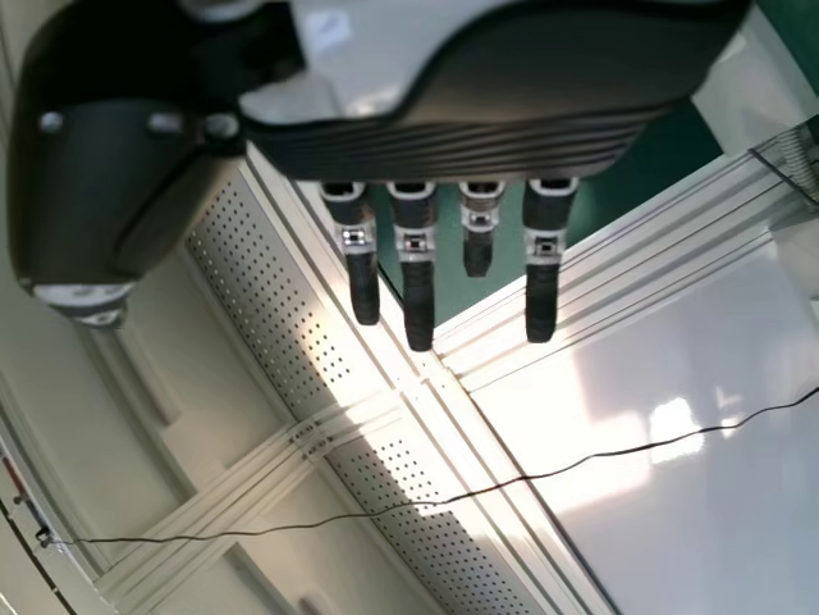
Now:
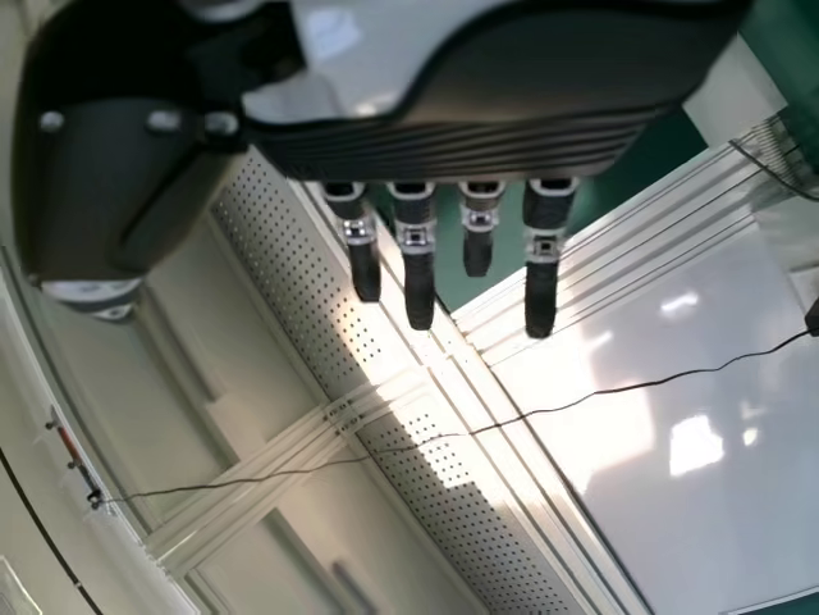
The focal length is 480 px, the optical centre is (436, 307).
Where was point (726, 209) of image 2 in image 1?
[741, 224]
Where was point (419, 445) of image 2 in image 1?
[392, 471]
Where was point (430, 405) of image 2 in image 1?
[404, 431]
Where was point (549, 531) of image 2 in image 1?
[533, 564]
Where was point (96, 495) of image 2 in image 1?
[45, 532]
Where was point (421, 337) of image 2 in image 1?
[394, 359]
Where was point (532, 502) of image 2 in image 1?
[515, 536]
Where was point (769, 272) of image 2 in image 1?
[786, 296]
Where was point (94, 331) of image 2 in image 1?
[37, 350]
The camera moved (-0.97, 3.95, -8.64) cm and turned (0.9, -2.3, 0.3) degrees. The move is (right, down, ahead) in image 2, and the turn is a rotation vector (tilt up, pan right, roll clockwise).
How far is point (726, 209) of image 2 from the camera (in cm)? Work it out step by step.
Same point in image 1: (741, 224)
Lens distortion: too large to triangulate
Depth by eye ~ 56.1 cm
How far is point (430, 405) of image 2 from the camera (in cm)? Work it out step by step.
Same point in image 1: (404, 431)
Lens distortion: small
Corrected for the turn = (404, 431) rotated by (-0.9, 2.3, -0.3) degrees = (424, 439)
Disparity in y = 439 - 405 = 34 px
Pixels from centre = 439 - 307 = 132 px
Depth = (focal length * move down - pixels from centre * move ahead) / disparity = (480 * 3.95 - 132 * (-8.64)) / 34 = (1896 - (-1140.48)) / 34 = 3036.48 / 34 = 89.3 cm
